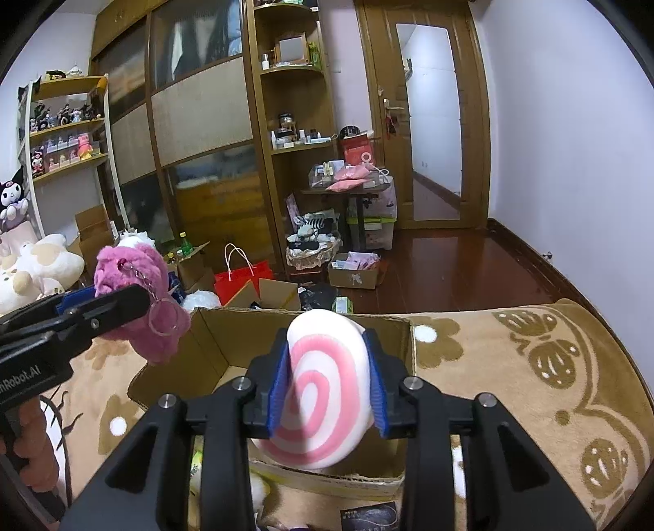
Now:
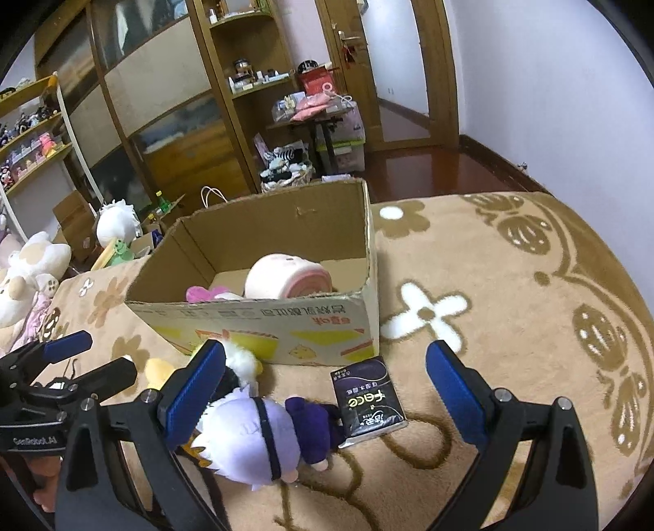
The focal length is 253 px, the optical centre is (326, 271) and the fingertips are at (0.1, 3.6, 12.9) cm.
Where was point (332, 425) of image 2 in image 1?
out of view
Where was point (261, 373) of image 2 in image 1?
[268, 495]
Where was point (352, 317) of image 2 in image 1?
[381, 489]
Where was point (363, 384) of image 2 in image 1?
[371, 527]
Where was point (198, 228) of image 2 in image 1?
[216, 322]
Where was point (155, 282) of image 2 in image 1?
[165, 374]
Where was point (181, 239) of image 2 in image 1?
[196, 329]
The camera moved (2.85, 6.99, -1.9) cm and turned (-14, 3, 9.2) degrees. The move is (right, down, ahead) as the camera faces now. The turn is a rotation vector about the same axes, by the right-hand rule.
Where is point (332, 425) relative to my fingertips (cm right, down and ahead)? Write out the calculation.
Match in image 1: out of view, so can't triangulate
Depth by eye ≈ 16.2 cm
Right of the camera ≈ 0.5 cm
Down from the camera ≈ 11.4 cm
Offset = (right, down, depth) − fingertips = (0.5, 11.4, 16.2) − (0.1, 3.6, 12.9) = (0.4, 7.8, 3.3) cm
Between the fingers? no
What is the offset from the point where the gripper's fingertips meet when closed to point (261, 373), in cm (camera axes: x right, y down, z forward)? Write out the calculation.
Match in image 1: (268, 495)
Lens distortion: too large to triangulate
Depth by eye ≈ 21.4 cm
Right of the camera ≈ -5.9 cm
Down from the camera ≈ 9.3 cm
Offset = (right, down, depth) − fingertips = (-5.9, 9.3, 21.4) − (0.1, 3.6, 12.9) = (-6.0, 5.7, 8.5) cm
Between the fingers? no
